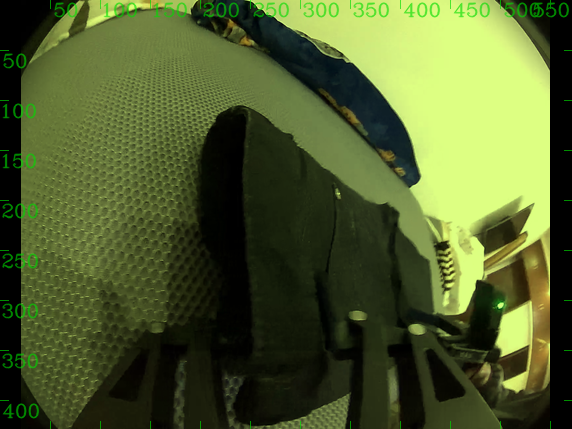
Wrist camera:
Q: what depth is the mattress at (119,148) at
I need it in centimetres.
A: 9.8
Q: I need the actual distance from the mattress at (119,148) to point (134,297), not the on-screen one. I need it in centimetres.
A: 9.8
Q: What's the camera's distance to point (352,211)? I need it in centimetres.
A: 21.7
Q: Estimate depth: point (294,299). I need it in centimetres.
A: 8.3
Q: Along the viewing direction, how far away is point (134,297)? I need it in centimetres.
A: 8.1
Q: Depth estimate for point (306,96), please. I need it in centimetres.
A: 34.2
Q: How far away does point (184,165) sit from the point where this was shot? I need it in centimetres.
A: 13.0
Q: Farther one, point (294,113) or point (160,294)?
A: point (294,113)
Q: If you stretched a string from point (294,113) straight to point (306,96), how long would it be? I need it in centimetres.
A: 10.7
